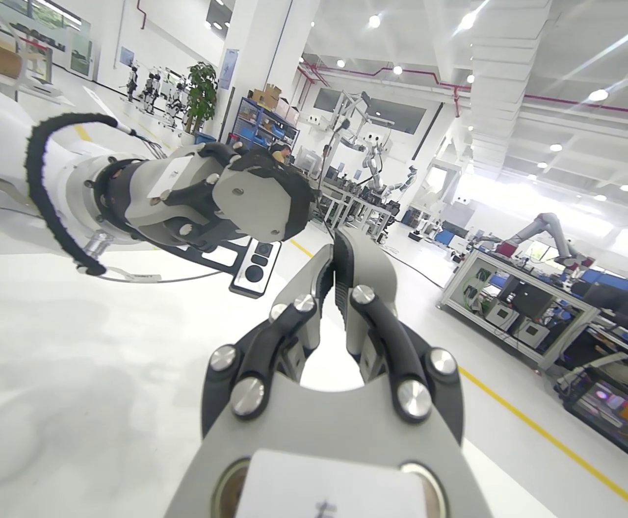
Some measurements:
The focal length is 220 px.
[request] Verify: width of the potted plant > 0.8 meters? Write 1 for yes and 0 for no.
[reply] 0
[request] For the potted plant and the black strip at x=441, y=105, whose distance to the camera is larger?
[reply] The black strip
